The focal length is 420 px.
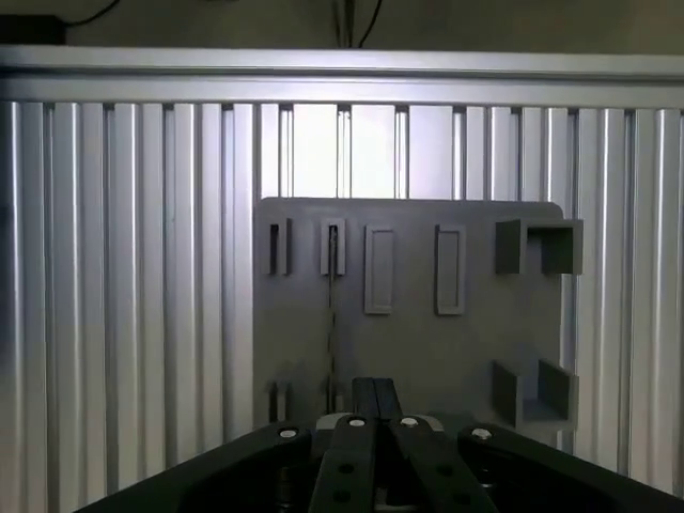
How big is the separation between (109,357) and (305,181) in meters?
0.18

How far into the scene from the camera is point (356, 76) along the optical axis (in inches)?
11.46

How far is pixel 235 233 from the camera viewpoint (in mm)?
286

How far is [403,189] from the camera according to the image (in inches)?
11.39

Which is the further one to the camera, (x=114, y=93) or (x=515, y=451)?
(x=114, y=93)

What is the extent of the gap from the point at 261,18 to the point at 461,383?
3.755 ft

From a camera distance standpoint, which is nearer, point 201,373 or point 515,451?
point 515,451

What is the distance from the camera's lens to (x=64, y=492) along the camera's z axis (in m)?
0.28

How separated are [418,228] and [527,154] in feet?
0.31

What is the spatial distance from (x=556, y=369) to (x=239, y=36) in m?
1.15

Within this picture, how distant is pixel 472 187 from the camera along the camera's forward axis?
28.9 cm

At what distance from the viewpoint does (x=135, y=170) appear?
284 mm

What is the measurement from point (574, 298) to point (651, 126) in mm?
133

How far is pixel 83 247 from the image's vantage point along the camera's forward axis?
0.28m

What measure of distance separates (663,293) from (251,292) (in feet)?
0.95

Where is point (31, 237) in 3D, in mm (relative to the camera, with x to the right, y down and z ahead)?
(-210, -16, 282)

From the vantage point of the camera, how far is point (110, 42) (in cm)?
110.8

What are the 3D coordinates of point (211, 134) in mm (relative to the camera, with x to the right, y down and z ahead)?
(-88, -87, 285)

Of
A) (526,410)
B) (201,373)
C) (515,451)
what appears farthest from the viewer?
(201,373)

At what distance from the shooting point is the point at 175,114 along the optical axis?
28.3 cm

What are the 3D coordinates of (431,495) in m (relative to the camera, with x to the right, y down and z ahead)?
(0.016, 0.042, 0.075)

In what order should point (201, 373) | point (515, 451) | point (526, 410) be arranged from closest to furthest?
point (515, 451) < point (526, 410) < point (201, 373)
